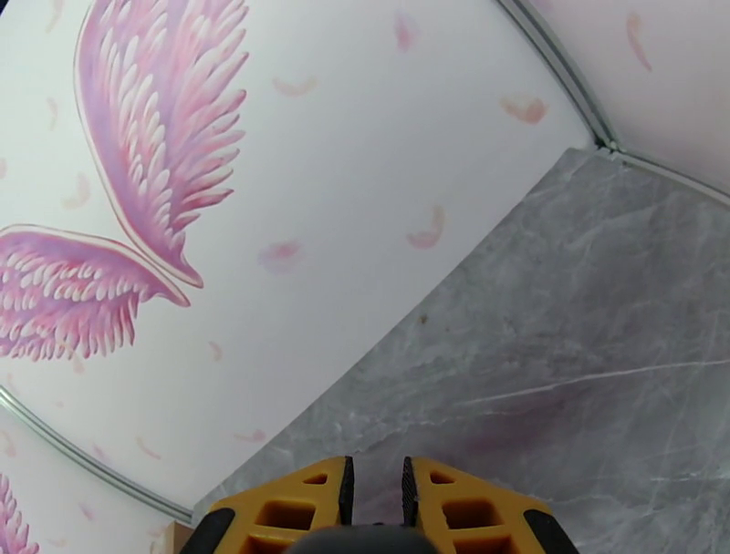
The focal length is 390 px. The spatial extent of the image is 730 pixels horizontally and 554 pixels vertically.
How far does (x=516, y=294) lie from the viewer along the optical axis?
0.432 meters

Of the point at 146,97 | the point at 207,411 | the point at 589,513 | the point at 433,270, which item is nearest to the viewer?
the point at 589,513

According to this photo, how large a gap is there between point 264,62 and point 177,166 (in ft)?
0.582

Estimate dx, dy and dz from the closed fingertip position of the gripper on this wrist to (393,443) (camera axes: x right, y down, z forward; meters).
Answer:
(0.018, 0.148, 0.342)

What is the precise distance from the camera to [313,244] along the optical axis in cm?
51.9

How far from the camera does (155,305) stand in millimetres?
522

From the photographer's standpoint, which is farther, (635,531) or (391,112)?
(391,112)

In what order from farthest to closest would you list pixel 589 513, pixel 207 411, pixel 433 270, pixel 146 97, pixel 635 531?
pixel 207 411
pixel 433 270
pixel 146 97
pixel 589 513
pixel 635 531

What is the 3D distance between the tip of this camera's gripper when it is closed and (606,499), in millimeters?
239

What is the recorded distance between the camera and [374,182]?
49.5 cm

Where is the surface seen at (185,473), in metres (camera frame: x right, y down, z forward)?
(-0.424, 0.432, 0.686)

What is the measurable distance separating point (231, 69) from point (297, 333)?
389mm

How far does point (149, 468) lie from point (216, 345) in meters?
0.440

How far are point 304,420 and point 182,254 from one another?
33.9cm

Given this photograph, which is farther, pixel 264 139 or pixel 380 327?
pixel 380 327

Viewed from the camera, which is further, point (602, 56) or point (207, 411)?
point (207, 411)

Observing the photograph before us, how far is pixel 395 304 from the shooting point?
0.575 metres

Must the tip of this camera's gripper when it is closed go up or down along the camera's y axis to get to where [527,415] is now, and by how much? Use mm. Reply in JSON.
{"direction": "down", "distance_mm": 78}

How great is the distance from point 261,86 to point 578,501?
54.8cm

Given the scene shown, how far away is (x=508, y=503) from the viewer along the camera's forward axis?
6.3cm

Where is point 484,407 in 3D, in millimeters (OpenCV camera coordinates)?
(109, 132, 368)

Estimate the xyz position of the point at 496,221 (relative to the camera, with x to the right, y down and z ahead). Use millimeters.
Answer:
(175, -82, 542)

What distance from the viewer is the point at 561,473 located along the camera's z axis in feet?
0.840

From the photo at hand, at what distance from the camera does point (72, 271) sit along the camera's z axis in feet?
1.551

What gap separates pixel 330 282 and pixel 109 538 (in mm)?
796

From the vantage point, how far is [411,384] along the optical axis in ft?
1.563

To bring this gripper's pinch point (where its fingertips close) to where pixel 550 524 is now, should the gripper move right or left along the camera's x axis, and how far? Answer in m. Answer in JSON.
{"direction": "right", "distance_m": 0.030}
